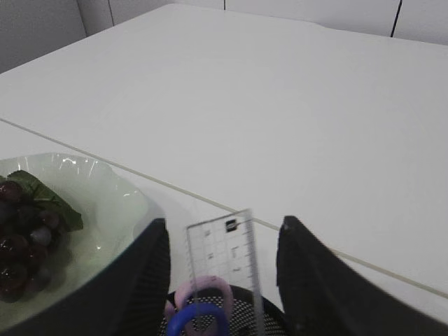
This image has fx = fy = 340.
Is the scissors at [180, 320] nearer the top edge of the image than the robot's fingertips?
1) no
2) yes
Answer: 1) no
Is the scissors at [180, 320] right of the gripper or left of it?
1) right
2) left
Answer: 2) left
